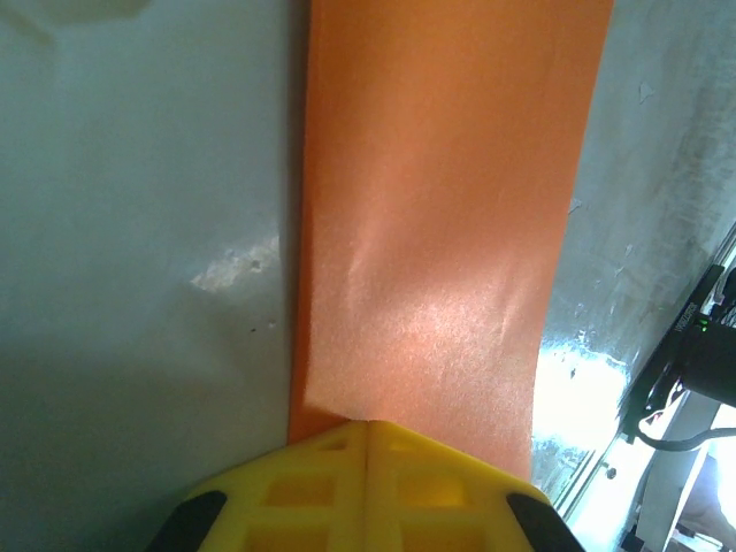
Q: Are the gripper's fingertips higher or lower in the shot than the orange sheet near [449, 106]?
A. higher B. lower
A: B
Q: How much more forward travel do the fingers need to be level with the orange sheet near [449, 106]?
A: 0.014 m
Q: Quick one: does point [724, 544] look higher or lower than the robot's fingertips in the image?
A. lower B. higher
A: A
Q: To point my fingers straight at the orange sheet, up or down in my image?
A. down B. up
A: B
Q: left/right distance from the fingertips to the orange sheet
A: 0.014 m to the right
